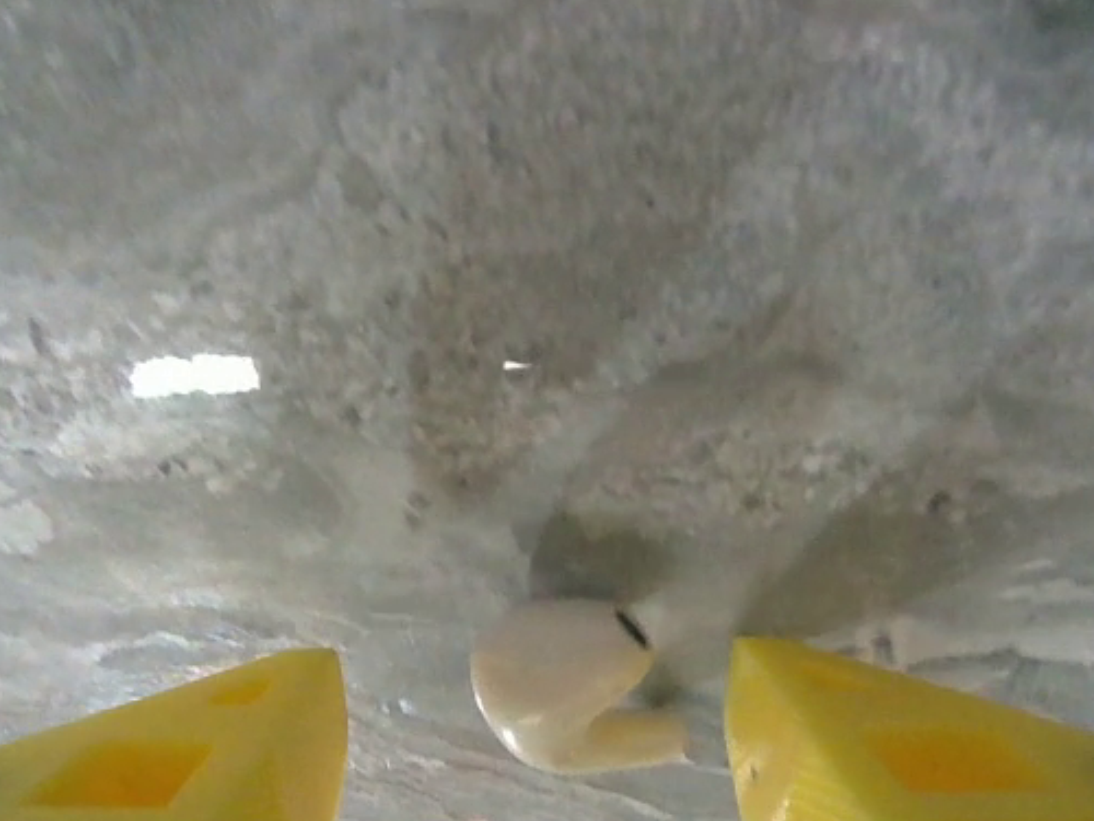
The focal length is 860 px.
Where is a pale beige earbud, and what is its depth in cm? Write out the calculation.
Position in the image: (554, 671)
Edges: (475, 697), (641, 679)
Size in the image = √((641 − 475)² + (697 − 679)²) = 167 px
Real size ≈ 1.7 cm
Depth = focal length × real size / size in the image = 860 × 1.7 / 167 = 8.8 cm
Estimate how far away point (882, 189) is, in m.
0.06
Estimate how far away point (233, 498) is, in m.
0.09
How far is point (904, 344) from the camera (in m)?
0.07
